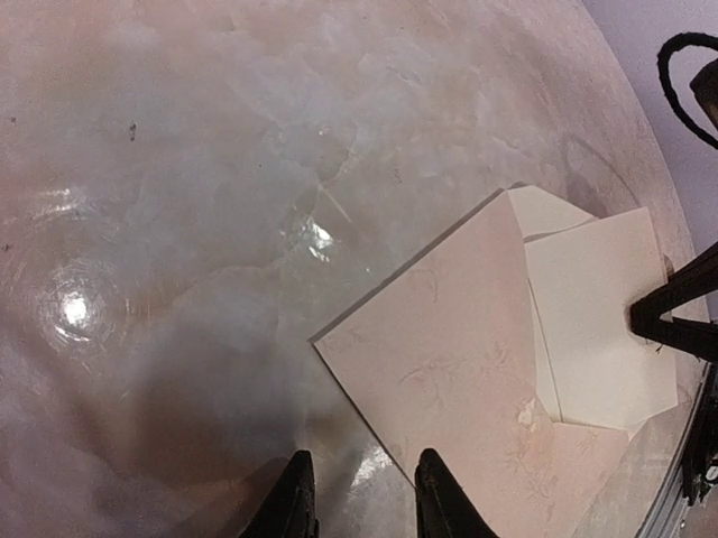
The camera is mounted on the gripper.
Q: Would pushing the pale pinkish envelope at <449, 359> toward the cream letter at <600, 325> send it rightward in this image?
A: Yes
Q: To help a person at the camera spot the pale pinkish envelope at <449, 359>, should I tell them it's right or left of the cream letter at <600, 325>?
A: Left
